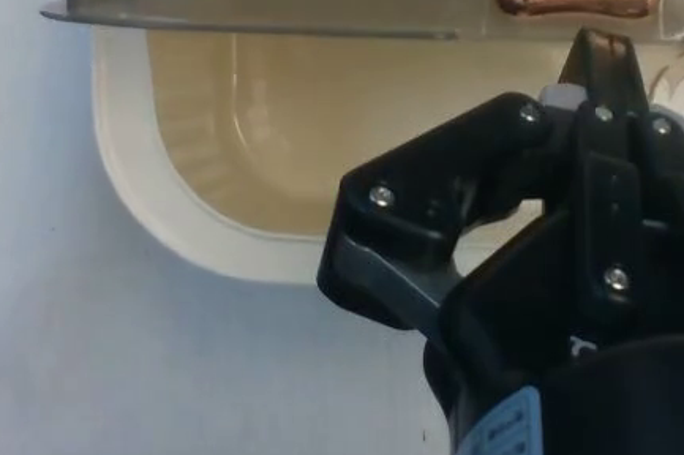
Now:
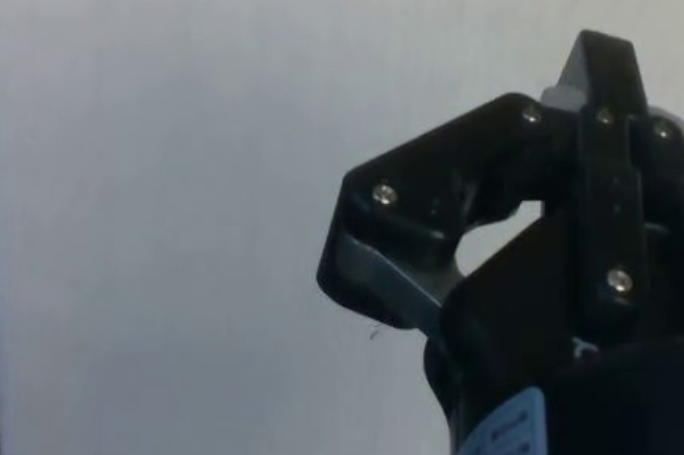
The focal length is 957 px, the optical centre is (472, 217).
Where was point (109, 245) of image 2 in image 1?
out of view
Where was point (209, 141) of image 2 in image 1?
out of view
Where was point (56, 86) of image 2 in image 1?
out of view
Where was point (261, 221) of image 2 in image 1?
out of view
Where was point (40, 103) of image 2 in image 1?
out of view
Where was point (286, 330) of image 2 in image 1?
out of view
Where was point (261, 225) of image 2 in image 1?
out of view
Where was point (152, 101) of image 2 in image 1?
out of view
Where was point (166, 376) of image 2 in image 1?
out of view
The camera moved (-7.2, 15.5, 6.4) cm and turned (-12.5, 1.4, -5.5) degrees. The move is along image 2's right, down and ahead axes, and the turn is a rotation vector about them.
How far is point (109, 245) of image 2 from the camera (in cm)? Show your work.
Same point in image 1: out of view, so can't triangulate
Estimated depth ≈ 55.4 cm
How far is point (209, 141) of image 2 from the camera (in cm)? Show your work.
Same point in image 1: out of view, so can't triangulate
Estimated depth ≈ 53.2 cm
